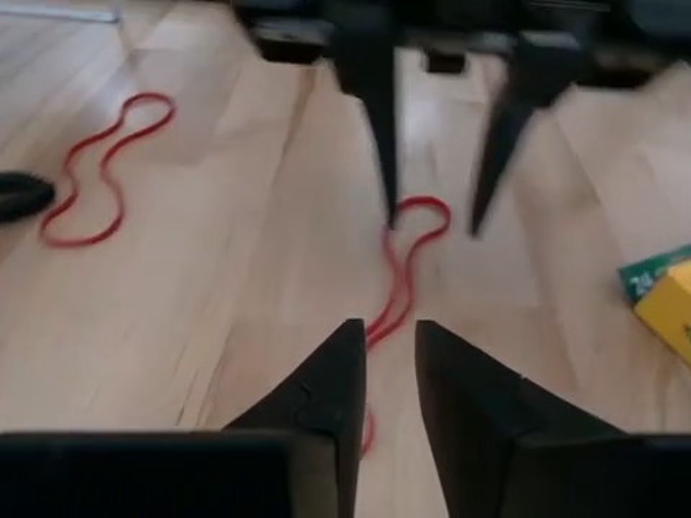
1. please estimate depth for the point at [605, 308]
Around 20.8 cm
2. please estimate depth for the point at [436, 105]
Around 33.1 cm
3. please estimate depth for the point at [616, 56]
Around 19.4 cm
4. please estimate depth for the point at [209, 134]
Around 29.3 cm
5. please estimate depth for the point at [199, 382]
Around 17.5 cm
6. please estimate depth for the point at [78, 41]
Around 38.0 cm
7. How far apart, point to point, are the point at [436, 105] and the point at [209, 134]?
Around 15.8 cm
